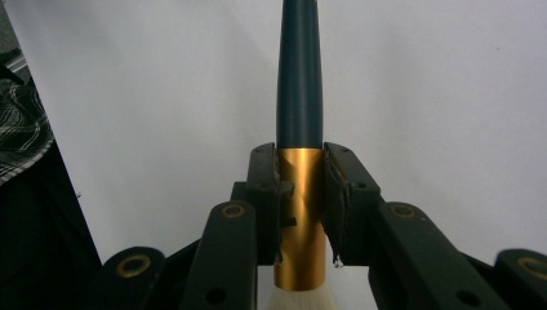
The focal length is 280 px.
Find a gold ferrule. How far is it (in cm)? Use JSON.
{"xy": [298, 273], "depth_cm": 9.0}
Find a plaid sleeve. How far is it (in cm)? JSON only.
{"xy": [27, 138], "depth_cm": 26.6}
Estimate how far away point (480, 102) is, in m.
0.175
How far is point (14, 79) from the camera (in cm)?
29.4
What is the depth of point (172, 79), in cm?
20.7
